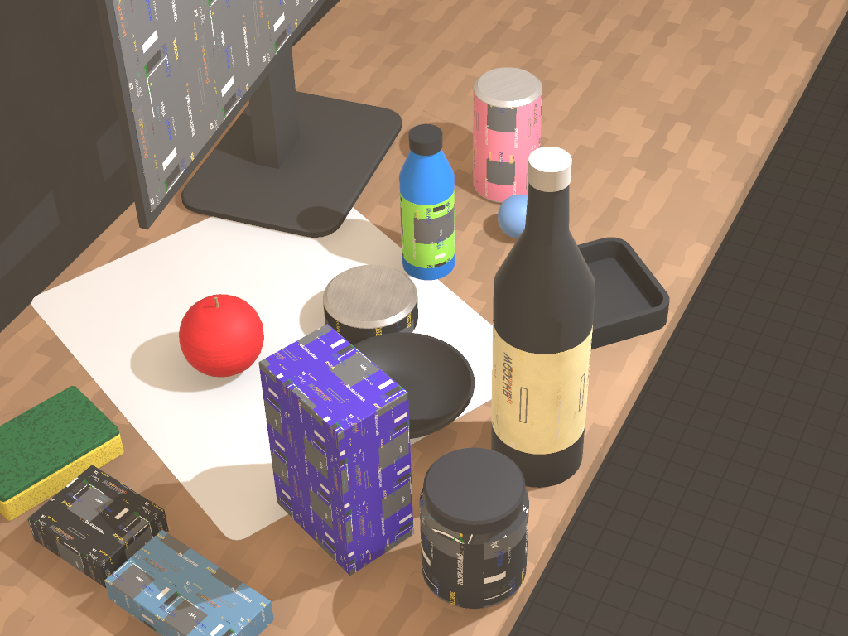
> Which one is closer to the lens, pixel 550,78 or pixel 170,182, in this image?
pixel 170,182
> Camera-to-pixel 84,20 range?
~5.6ft
> What's the camera's distance to the monitor at 202,89?
~4.2ft
